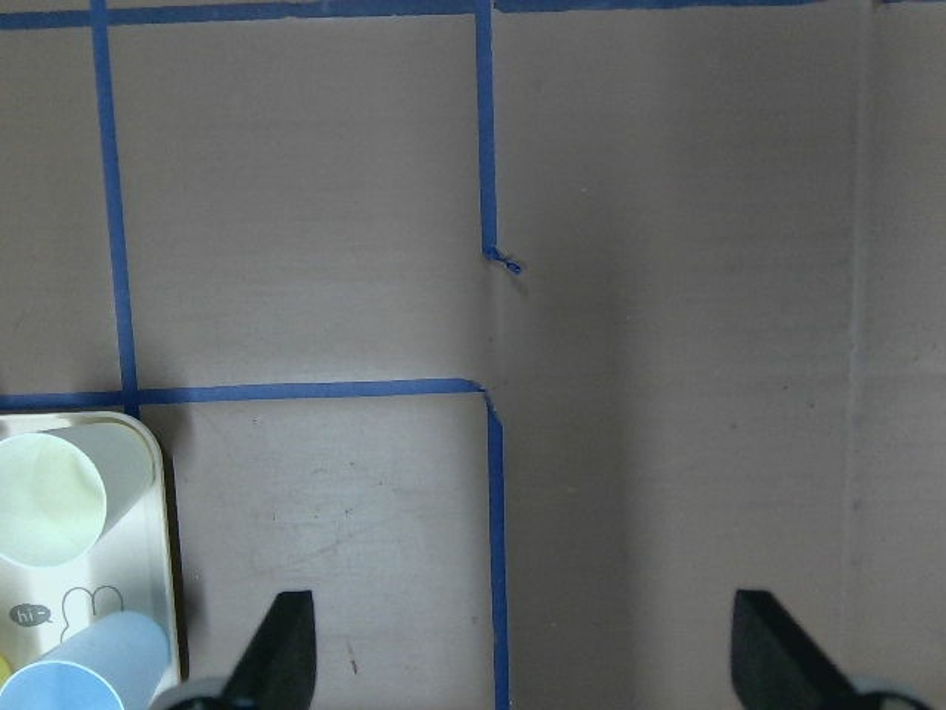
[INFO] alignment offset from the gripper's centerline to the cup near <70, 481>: left 28 cm, down 6 cm
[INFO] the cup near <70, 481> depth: 45 cm
